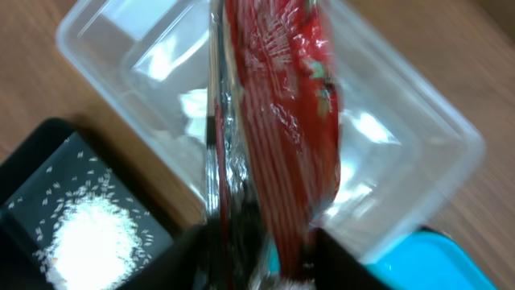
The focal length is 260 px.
### Would the hand remain short of the black tray at 44,193 following a 40 centimetres forward move along its axis? Return a boolean.
False

### Distance the end effector must still advance to come level with the tub at 418,153?
About 17.8 centimetres

### How far sideways must you move the gripper to be aligned with the tub at 418,153?
Right by 17.4 centimetres

### Is the black tray at 44,193 left or right of the gripper, and by how much?
Left by 26.9 centimetres

